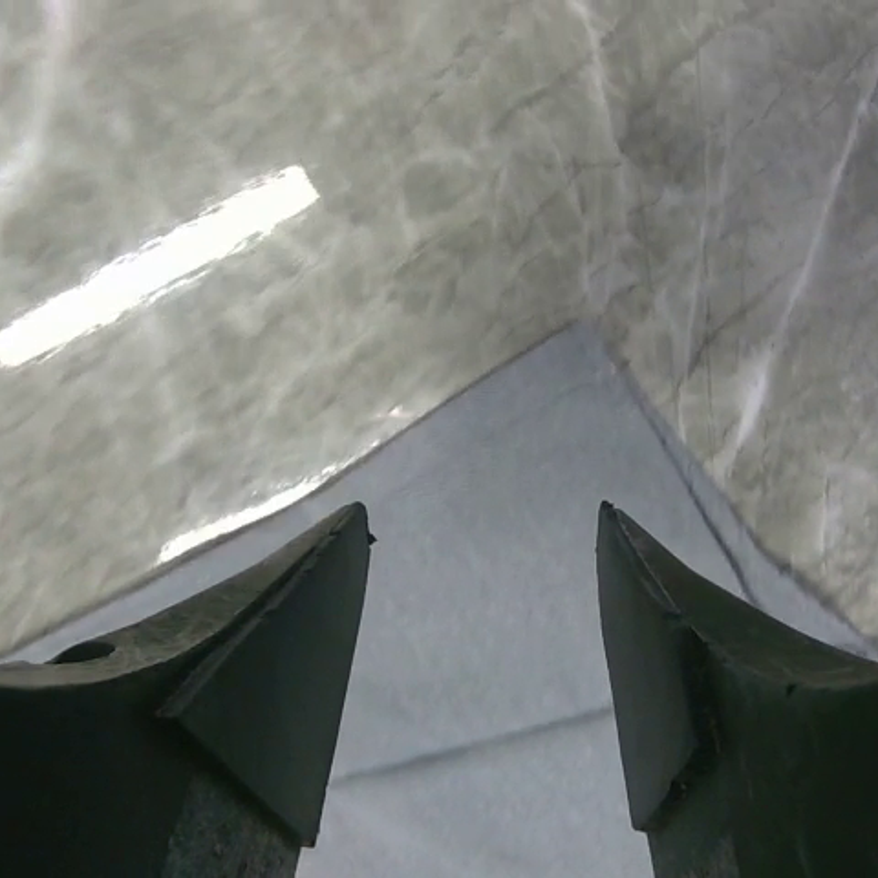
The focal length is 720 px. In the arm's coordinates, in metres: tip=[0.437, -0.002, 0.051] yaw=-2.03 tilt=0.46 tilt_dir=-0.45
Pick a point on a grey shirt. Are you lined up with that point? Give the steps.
Grey shirt: pixel (509, 458)
Where the gripper would land: (486, 445)
Error right in the image ≈ 0.006 m
Error up in the image ≈ -0.004 m
Image right, in the arm's axes = (cos(yaw), sin(yaw)) = (cos(-2.03), sin(-2.03)) = (-0.443, -0.896)
Image up, in the arm's axes = (-sin(yaw), cos(yaw)) = (0.896, -0.443)
Move = error right · image right + error up · image up = 0.006 · (-0.443, -0.896) + (-0.004) · (0.896, -0.443) = (-0.006, -0.004) m
Goal = tip + move = (0.437, -0.002) + (-0.006, -0.004) = (0.431, -0.006) m
Distance to move = √((-0.006)² + (-0.004)²) = 0.007 m
Lined up (within 0.02 m)? 0.007 < 0.02, so yes
